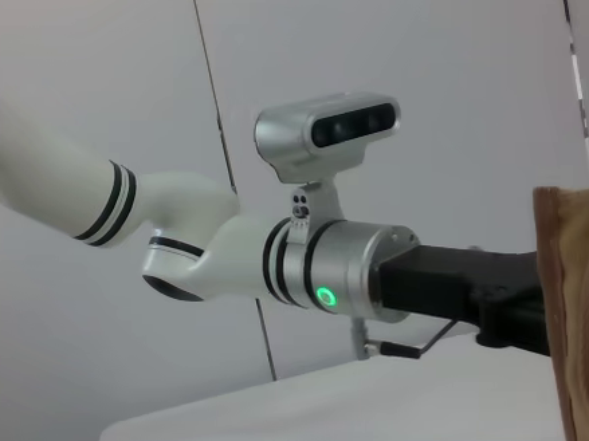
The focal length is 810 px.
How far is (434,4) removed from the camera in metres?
0.90

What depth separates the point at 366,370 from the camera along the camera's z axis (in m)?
0.86

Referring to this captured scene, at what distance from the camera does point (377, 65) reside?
0.90 m

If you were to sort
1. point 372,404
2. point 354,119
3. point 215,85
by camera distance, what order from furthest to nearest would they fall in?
point 215,85, point 372,404, point 354,119

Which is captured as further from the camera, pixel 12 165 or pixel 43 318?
pixel 43 318

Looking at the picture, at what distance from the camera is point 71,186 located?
519 mm

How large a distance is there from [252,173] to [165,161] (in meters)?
0.09

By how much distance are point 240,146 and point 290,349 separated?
231mm

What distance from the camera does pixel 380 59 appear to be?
89.5 centimetres

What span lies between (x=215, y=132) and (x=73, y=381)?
0.30 meters

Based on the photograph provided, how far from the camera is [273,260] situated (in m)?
0.52

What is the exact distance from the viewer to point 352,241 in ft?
1.59

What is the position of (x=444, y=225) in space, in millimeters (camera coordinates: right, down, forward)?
(170, 6, 927)

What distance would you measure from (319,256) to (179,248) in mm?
129

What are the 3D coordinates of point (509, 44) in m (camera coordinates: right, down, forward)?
(0.240, -0.197, 0.925)

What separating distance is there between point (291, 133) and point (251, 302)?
443mm

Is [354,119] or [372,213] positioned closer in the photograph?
[354,119]

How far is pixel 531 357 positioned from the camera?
0.80 metres

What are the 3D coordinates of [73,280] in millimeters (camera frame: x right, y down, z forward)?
(-232, 63, 847)

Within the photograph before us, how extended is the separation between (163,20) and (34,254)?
277mm

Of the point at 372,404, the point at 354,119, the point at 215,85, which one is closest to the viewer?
the point at 354,119

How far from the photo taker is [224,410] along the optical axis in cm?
81.6
